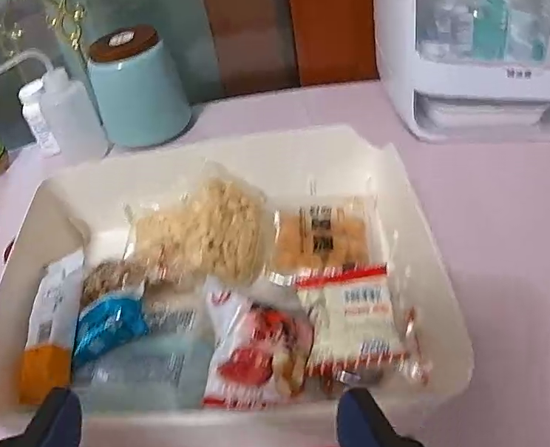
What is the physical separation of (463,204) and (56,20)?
1.802 ft

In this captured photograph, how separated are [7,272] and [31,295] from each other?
1.34 inches

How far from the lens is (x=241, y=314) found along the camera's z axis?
291 mm

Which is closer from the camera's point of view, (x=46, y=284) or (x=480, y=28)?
(x=46, y=284)

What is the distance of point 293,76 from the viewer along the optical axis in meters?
0.638

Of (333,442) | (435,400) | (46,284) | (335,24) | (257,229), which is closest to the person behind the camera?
(435,400)

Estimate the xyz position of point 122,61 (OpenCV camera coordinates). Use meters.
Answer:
(-0.164, -0.185, 0.465)

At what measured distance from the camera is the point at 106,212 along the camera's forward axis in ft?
1.381

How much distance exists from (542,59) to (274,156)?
0.321 metres

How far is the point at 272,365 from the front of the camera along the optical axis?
0.858 ft

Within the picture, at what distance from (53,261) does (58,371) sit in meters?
0.125

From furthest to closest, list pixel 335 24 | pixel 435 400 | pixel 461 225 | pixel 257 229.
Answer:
pixel 335 24 → pixel 461 225 → pixel 257 229 → pixel 435 400

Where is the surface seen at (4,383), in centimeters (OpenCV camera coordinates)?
(-18.9, 11.1, 26.2)

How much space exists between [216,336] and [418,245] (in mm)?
154

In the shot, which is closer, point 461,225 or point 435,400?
point 435,400

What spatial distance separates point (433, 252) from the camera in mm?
278

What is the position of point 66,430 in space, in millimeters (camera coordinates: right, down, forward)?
(-50, 50, 94)

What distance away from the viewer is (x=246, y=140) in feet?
1.251

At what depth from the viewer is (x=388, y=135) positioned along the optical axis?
515mm

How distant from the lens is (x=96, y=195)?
406 millimetres

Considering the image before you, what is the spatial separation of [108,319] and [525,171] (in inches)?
17.92

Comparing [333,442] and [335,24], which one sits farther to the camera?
[335,24]

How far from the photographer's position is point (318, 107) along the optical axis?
22.47 inches
